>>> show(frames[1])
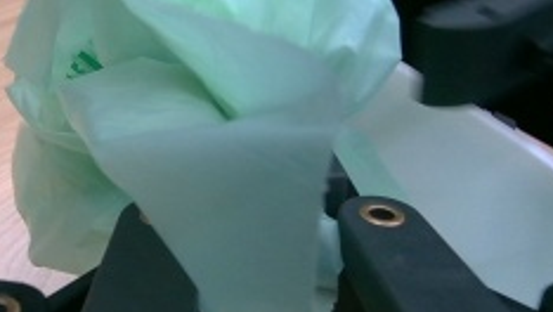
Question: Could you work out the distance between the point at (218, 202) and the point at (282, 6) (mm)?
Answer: I get 42 mm.

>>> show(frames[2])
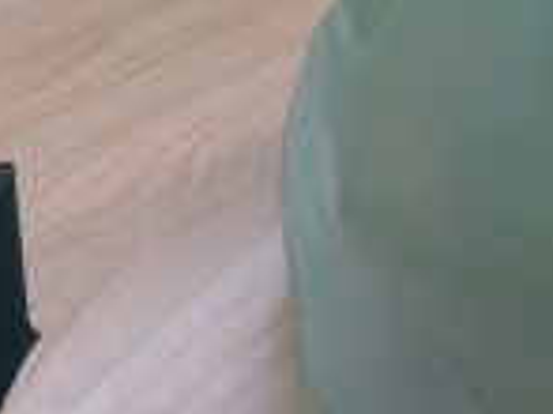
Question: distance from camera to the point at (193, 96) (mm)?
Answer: Estimated at 282 mm.

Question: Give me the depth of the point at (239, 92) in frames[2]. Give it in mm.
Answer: Depth: 285 mm.

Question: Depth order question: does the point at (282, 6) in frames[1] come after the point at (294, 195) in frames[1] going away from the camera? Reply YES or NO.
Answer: YES.

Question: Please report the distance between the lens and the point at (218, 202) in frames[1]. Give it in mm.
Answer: It's roughly 76 mm from the lens.

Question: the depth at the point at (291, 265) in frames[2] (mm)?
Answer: I'd say 214 mm.

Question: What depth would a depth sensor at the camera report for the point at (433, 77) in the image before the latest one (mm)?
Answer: 116 mm or so.

